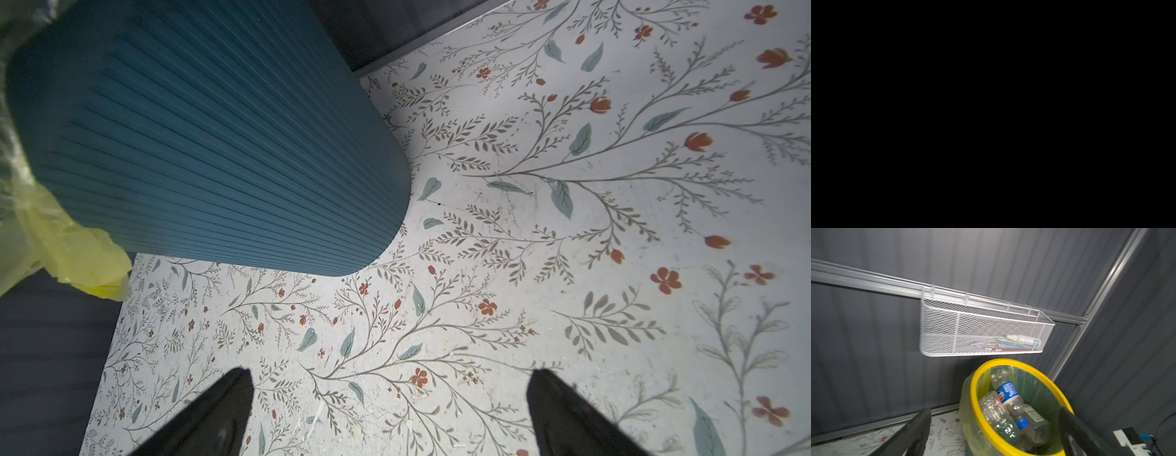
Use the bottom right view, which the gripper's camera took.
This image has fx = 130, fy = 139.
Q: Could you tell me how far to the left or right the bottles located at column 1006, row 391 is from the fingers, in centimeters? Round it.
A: Right by 4 cm.
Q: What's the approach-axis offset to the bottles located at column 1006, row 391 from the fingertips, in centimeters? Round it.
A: 22 cm.
